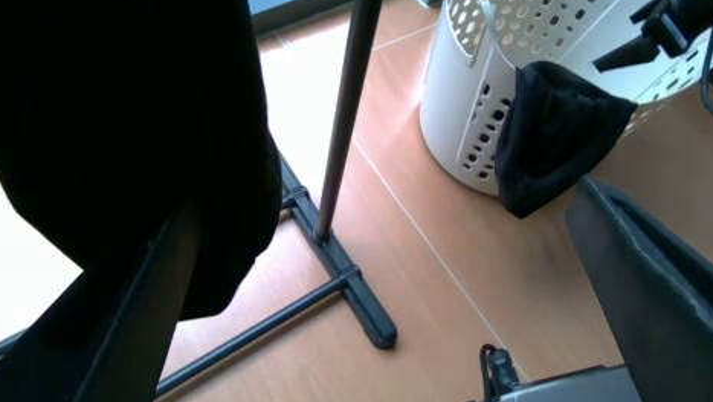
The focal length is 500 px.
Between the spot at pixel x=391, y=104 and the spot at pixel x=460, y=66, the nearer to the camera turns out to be the spot at pixel x=460, y=66.
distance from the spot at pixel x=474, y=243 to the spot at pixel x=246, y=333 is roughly 0.409 metres
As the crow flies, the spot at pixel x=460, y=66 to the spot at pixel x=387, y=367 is 0.447 metres.
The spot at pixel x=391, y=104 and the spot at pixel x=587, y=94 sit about 0.528 metres from each other.
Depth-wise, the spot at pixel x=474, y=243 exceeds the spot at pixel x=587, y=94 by 0.267 metres.
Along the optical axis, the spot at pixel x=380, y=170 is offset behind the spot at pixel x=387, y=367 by 0.254 metres.
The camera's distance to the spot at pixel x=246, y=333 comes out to 0.736 metres.
